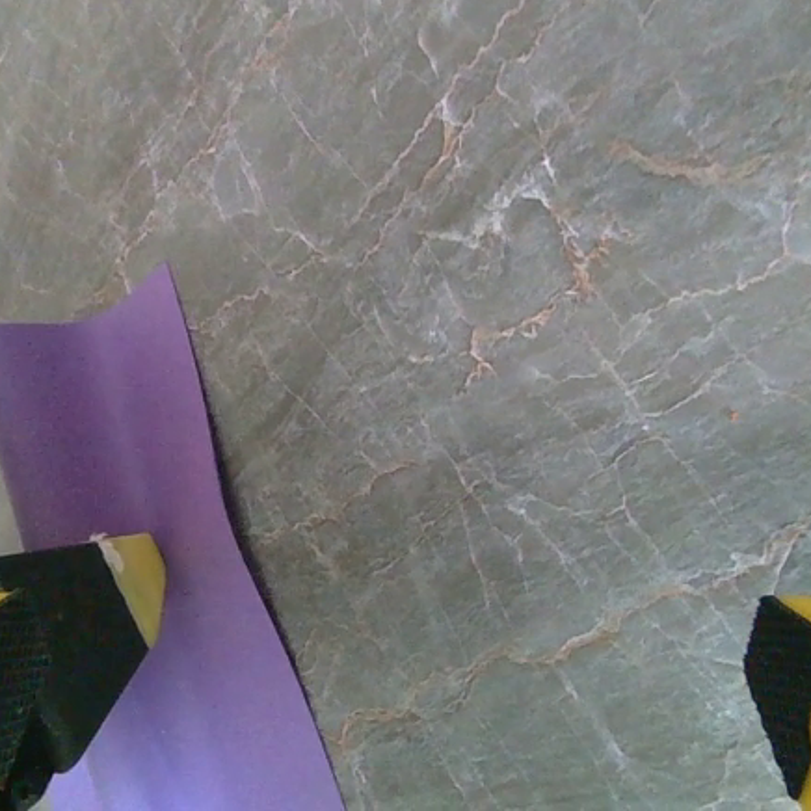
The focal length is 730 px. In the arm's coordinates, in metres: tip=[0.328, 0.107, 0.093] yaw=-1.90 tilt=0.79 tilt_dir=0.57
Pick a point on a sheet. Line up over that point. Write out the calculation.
Sheet: at (106, 421)
Where the gripper would land: (620, 525)
Offset right in the picture: about -0.190 m
Offset up in the picture: about 0.013 m
Picture right, in the arm's axes = (cos(yaw), sin(yaw)) = (cos(-1.90), sin(-1.90)) = (-0.323, -0.946)
Picture up, in the arm's axes = (-sin(yaw), cos(yaw)) = (0.946, -0.323)
Move = offset right * picture right + offset up * picture up = -0.190 * (-0.323, -0.946) + 0.013 * (0.946, -0.323) = (0.074, 0.176) m
Goal = tip + move = (0.328, 0.107) + (0.074, 0.176) = (0.402, 0.283) m
Distance to move = sqrt(0.074^2 + 0.176^2) = 0.191 m
Already lined up (within 0.02 m)? 0.191 >= 0.02, so no
